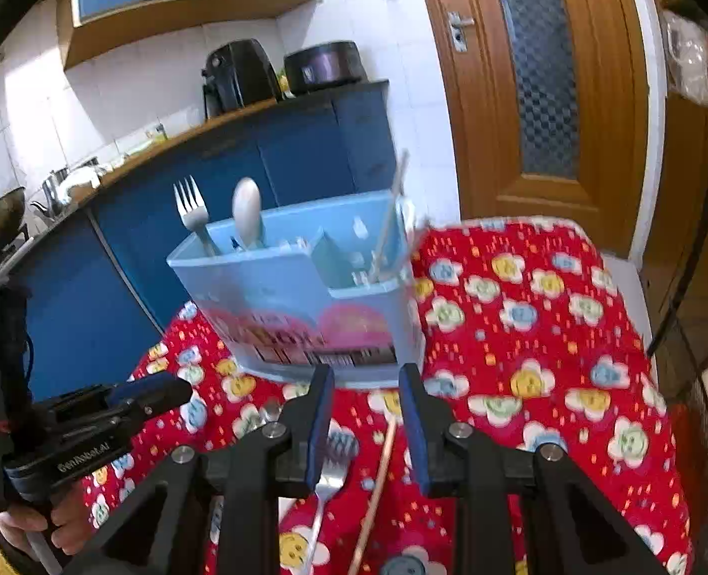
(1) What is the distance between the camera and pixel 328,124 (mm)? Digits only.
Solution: 958
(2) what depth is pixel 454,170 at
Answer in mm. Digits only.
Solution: 1291
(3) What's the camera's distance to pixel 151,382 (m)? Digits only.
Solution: 0.172
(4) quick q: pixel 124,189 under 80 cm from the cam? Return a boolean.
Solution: True
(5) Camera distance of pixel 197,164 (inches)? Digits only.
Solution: 24.1
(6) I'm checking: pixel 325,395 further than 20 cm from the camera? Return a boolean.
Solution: False
